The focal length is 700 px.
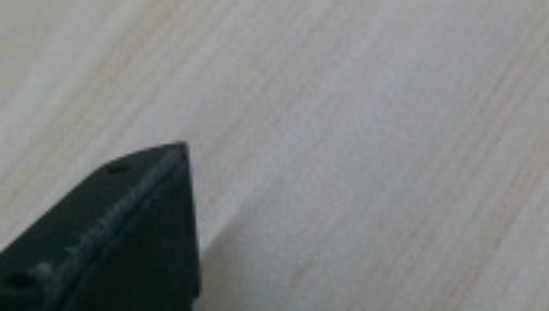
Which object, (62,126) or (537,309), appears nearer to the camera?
(537,309)

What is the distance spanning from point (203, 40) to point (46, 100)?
28 millimetres

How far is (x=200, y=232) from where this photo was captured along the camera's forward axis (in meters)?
0.112

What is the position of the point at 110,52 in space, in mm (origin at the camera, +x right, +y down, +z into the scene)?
(-28, -18, 131)

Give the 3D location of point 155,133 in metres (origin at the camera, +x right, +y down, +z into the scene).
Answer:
(-0.019, -0.004, 0.122)

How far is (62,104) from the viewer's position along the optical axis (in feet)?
0.417

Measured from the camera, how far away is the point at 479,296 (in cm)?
10.0

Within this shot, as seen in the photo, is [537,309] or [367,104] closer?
[537,309]

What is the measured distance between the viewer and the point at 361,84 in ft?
0.393

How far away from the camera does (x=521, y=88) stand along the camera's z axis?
0.114m

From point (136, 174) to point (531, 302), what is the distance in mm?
58

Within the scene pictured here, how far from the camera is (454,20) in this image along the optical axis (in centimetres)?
12.3

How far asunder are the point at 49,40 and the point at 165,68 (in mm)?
23

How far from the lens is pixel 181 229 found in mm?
88

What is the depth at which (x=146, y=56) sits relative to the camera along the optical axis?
0.424 feet

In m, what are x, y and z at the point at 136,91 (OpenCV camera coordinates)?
(-0.023, -0.011, 0.126)

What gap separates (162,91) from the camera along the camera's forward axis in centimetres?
12.5

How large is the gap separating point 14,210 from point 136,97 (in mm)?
26

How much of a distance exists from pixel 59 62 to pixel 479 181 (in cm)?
7.6

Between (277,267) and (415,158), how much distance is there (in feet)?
0.092
